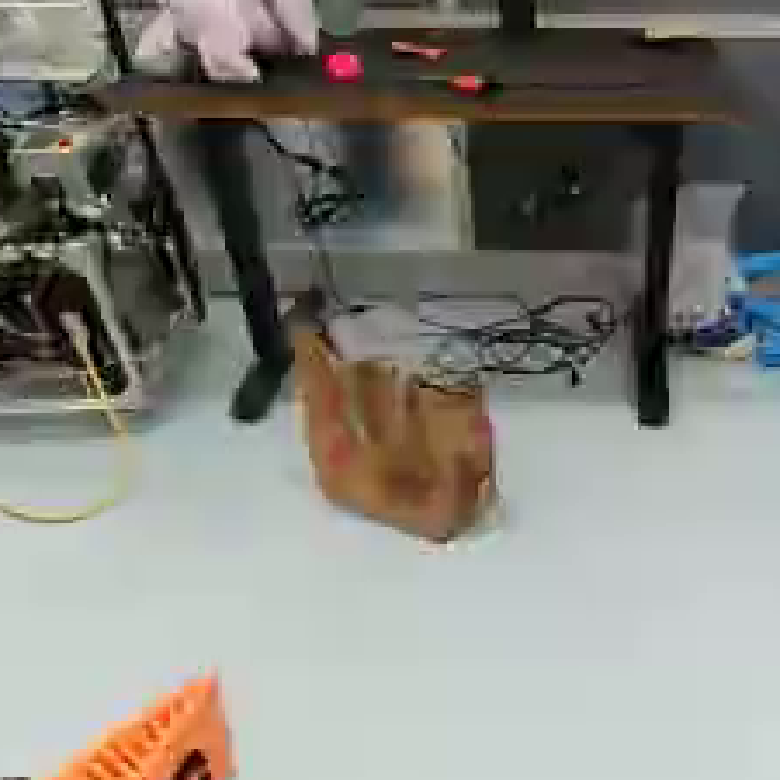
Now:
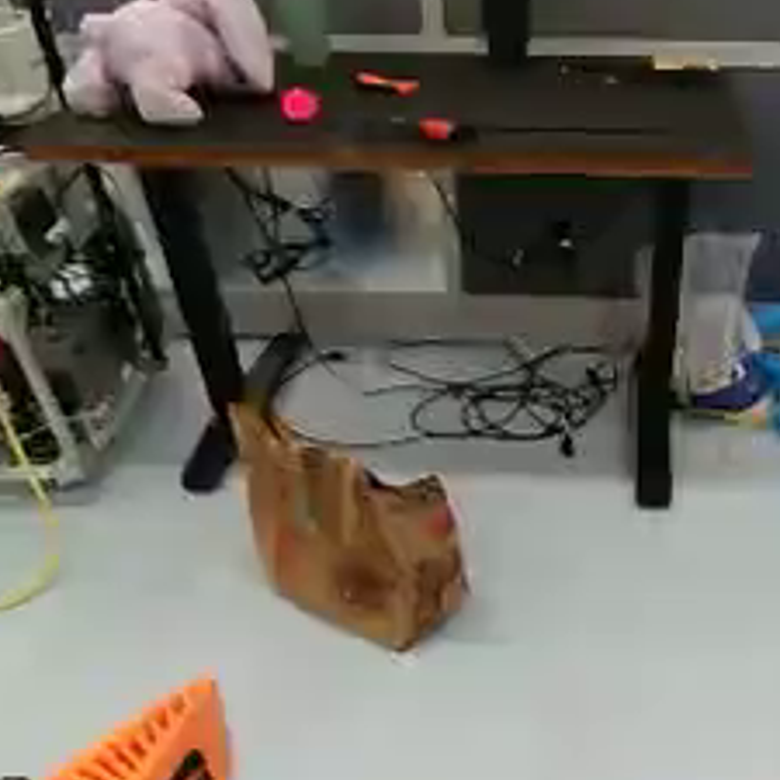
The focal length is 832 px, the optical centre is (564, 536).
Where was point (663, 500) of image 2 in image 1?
[662, 420]
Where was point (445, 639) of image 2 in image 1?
[479, 536]
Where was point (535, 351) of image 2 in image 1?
[540, 301]
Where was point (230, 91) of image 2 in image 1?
[281, 56]
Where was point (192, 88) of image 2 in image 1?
[250, 52]
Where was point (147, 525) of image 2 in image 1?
[203, 450]
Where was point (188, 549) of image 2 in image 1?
[242, 470]
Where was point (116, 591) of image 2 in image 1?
[183, 501]
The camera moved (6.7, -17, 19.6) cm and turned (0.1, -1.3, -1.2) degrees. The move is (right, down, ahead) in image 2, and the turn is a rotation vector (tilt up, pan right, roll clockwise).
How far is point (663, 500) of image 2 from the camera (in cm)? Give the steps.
Same point in image 1: (662, 420)
Lens distortion: small
With the camera's turn undone = (662, 420) rotated by (-0.1, 1.3, 1.2) degrees = (684, 423)
Disparity in y = 423 - 500 = -77 px
Pixels from centre = 423 - 536 = -113 px
Depth = (focal length * move down - pixels from centre * move ahead) / disparity = (832 * (-17) - (-113) * 19.6) / (-77) = (-14144 - (-2214.8)) / (-77) = -11929.2 / (-77) = 154.9 cm
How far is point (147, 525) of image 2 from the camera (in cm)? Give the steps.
Same point in image 1: (203, 450)
Lens distortion: small
With the camera's turn undone = (203, 450) rotated by (-0.1, 1.3, 1.2) degrees = (227, 445)
Disparity in x = 227 - 147 = 80 px
Pixels from centre = 227 - 564 = -337 px
Depth = (focal length * move right - pixels from centre * move ahead) / disparity = (832 * 6.7 - (-337) * 19.6) / 80 = (5574.4 - (-6605.2)) / 80 = 12179.6 / 80 = 152.2 cm
